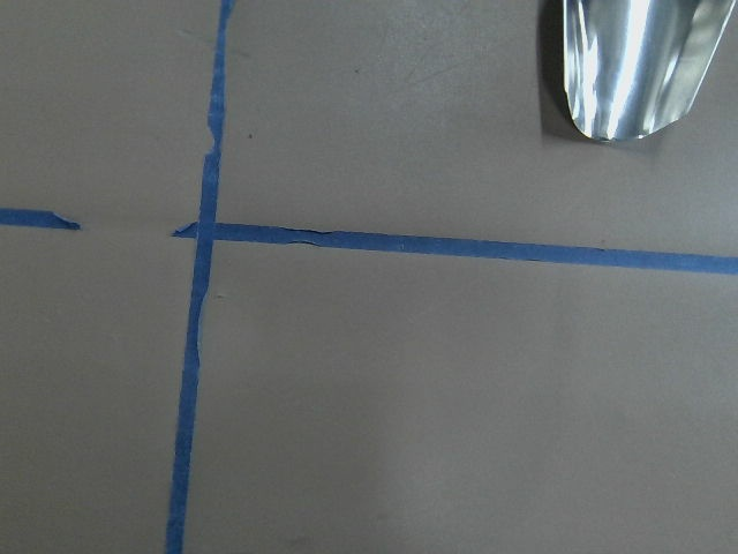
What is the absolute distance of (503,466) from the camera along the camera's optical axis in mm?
305

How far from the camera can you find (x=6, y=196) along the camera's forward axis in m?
0.32

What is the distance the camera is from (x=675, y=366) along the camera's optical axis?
1.013 feet

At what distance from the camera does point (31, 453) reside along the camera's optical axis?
1.003ft

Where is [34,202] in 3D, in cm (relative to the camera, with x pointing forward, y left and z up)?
(31.5, 19.9, 4.3)

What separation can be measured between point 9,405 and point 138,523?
0.10 m

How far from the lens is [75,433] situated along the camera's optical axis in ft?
1.00

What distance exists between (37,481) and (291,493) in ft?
0.48

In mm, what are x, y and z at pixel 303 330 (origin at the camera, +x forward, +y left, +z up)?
(310, 39, -32)

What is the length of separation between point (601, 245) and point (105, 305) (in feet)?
0.96

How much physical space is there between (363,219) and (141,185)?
133 millimetres

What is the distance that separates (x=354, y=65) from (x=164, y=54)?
0.376 feet

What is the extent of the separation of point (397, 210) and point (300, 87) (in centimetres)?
9.4

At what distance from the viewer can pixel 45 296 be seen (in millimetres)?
311

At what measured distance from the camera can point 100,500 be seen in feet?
1.00

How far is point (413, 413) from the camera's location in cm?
30.7

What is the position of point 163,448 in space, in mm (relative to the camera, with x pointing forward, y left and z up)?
(306, 119, -99)

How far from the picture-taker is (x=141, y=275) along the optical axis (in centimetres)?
31.2
